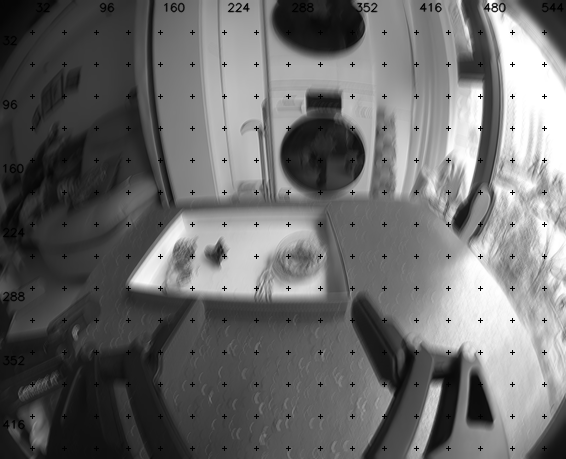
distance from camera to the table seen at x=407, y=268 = 294 mm
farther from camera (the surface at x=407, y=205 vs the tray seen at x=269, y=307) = The surface at x=407, y=205
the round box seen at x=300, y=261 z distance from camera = 308 mm
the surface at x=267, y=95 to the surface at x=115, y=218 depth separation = 250 mm
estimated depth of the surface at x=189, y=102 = 782 mm
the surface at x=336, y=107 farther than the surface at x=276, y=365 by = 798 mm
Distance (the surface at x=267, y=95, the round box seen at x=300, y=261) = 1092 mm
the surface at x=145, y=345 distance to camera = 64 mm
